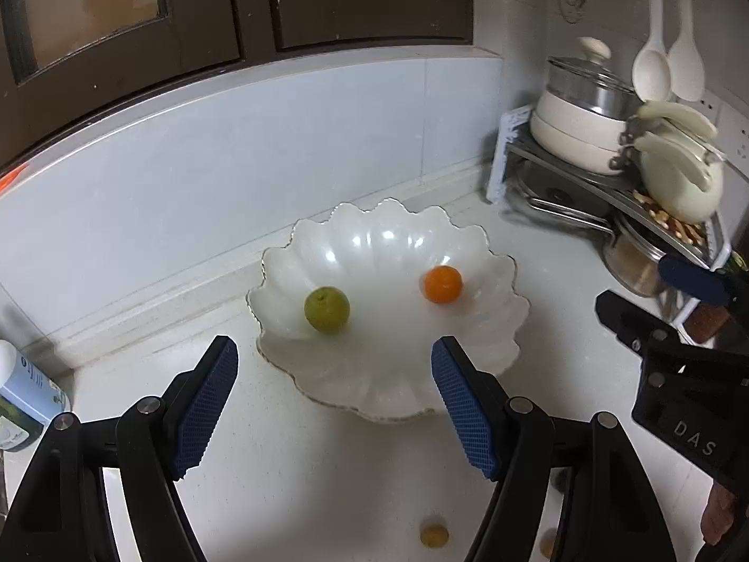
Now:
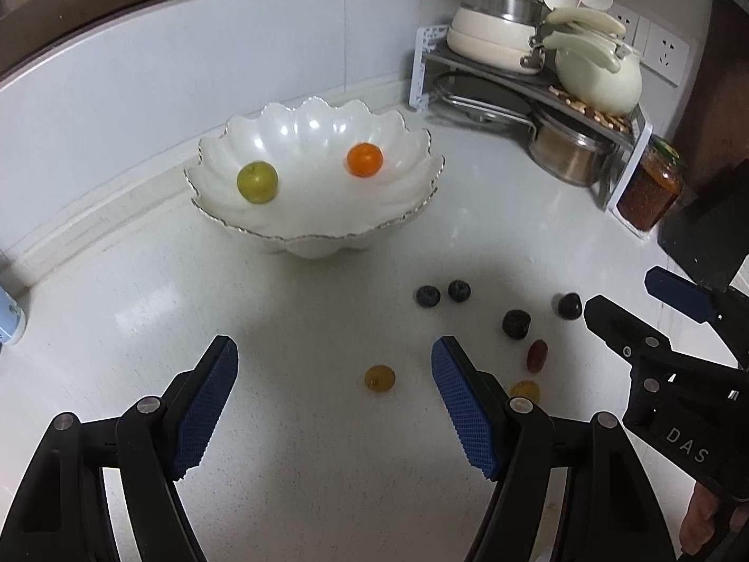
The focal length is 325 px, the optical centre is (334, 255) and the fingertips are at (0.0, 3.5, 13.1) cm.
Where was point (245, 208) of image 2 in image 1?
[312, 339]
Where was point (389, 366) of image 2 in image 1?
[445, 527]
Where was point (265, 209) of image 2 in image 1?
[334, 343]
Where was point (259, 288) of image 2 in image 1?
[325, 437]
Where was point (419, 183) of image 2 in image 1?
[500, 325]
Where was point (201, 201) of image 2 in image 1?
[267, 342]
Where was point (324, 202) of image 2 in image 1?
[398, 337]
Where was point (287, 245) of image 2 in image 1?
[357, 403]
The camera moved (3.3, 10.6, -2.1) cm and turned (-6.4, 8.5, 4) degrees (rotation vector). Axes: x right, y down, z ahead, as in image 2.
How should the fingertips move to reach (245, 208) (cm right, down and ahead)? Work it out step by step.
In image 1: (312, 339)
Lens distortion: small
Corrected for the turn = (312, 339) rotated by (6.4, -8.5, -4) degrees = (268, 305)
Shift in y = 305 - 208 = 97 px
Pixels from centre = 305 - 255 = 50 px
Depth = (focal length * move down - pixels from centre * move ahead) / shift = (325 * 10.6 - 50 * (-2.1)) / 97 = (3445 - (-105)) / 97 = 3550 / 97 = 36.6 cm
Right of the camera: about -10.3 cm
Down from the camera: about -5.4 cm
Offset = (right, down, depth) - fingertips = (-10.3, -5.4, 36.6) - (0.0, 3.5, 13.1) = (-10.3, -8.9, 23.5) cm
Would closing now pinch that exact spot? no
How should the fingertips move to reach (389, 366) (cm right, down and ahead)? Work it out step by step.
In image 1: (445, 527)
Lens distortion: too large to triangulate
Estimated depth: about 25.4 cm
Right of the camera: about 4.5 cm
Down from the camera: about 9.2 cm
Offset = (right, down, depth) - fingertips = (4.5, 9.2, 25.4) - (0.0, 3.5, 13.1) = (4.5, 5.7, 12.3) cm
Would closing now pinch that exact spot? no
